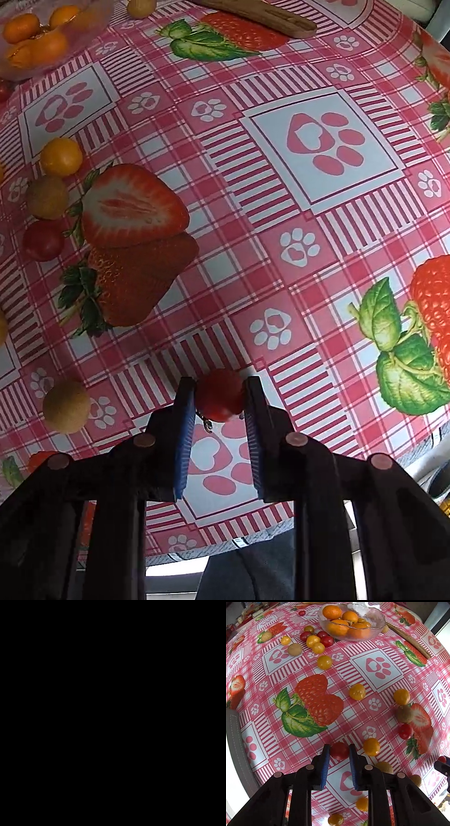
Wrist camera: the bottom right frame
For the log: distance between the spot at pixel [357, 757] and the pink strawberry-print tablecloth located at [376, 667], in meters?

0.14 m

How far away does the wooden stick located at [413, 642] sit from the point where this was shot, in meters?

0.17 m

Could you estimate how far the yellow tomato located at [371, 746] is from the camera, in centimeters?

11 cm

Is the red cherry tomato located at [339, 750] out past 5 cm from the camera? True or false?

true

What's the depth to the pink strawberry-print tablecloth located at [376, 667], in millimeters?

154 mm

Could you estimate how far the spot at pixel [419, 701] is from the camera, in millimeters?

146 mm

